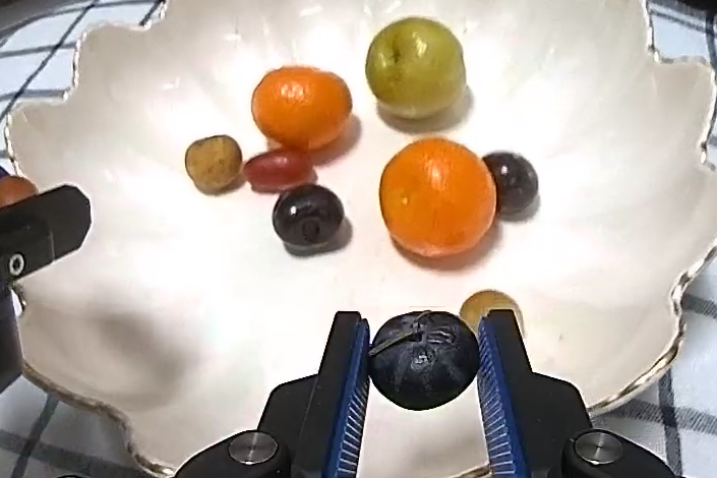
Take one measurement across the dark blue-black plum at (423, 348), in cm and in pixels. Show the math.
Physical span ≈ 1.9 cm
Edges: (423, 311), (423, 408)
Span in pixels = 408 - 311 = 97 px
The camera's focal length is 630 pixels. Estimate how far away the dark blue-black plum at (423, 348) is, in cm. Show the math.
Distance = focal length · physical span / span in pixels = 630 · 1.9 / 97 = 12.3 cm
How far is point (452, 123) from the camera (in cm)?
30.4
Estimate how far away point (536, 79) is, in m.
0.30
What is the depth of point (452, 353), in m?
0.12
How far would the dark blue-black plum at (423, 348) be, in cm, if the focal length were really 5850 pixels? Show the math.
Distance = focal length · physical span / span in pixels = 5850 · 1.9 / 97 = 114.6 cm
